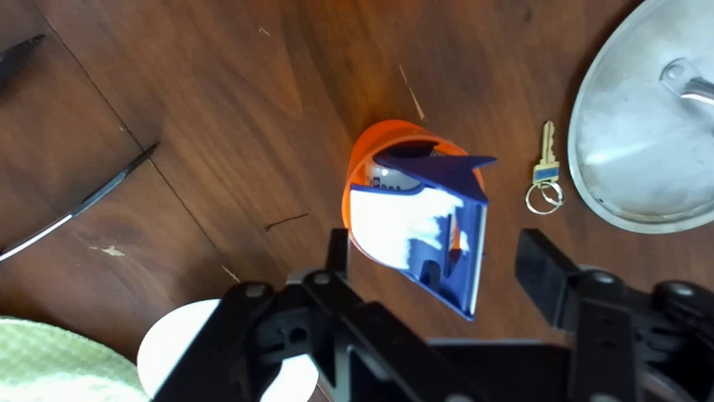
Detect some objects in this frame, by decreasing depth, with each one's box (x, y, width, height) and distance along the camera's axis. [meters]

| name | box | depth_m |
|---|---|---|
| green cloth | [0, 317, 149, 85] | 0.317 |
| white plate | [137, 299, 181, 103] | 0.307 |
| silver pot lid | [568, 0, 146, 233] | 0.300 |
| black metal utensil | [0, 143, 158, 119] | 0.262 |
| black metal utensil | [0, 35, 45, 55] | 0.234 |
| orange cup | [341, 119, 143, 110] | 0.225 |
| blue plastic object | [351, 154, 145, 166] | 0.180 |

